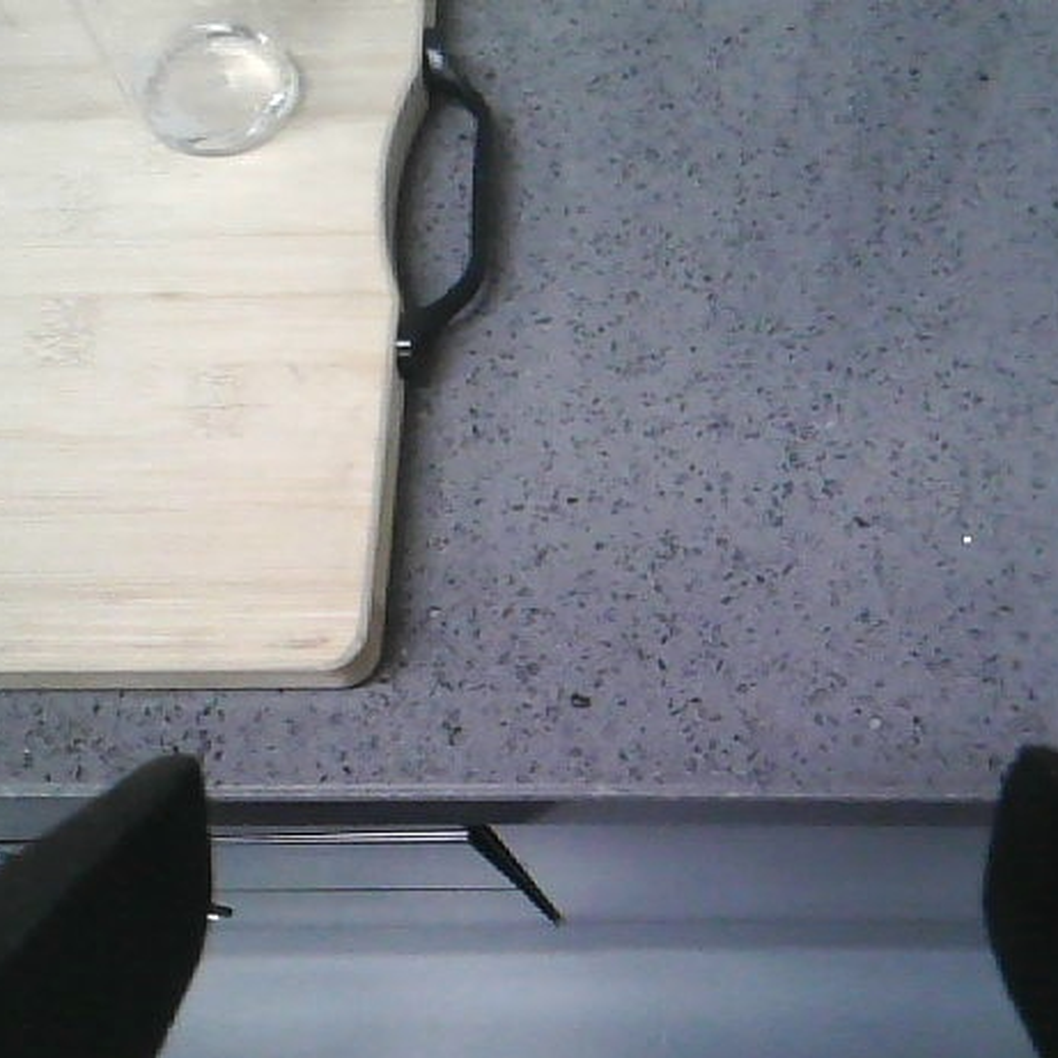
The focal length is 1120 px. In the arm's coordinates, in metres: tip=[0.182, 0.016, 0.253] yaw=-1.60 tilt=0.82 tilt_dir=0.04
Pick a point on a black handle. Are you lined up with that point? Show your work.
Black handle: at (423, 320)
Spot straight below the gripper: (677, 955)
Error right in the image ≈ -0.057 m
Error up in the image ≈ 0.154 m
Image right, in the arm's axes = (cos(yaw), sin(yaw)) = (cos(-1.60), sin(-1.60)) = (-0.029, -1.000)
Image up, in the arm's axes = (-sin(yaw), cos(yaw)) = (1.000, -0.029)
Move = error right * image right + error up * image up = -0.057 * (-0.029, -1.000) + 0.154 * (1.000, -0.029) = (0.156, 0.053) m
New position = tip + move = (0.182, 0.016) + (0.156, 0.053) = (0.338, 0.069) m
Distance to move = sqrt(0.156^2 + 0.053^2) = 0.165 m
Lined up (within 0.02 m)? 0.165 >= 0.02, so no
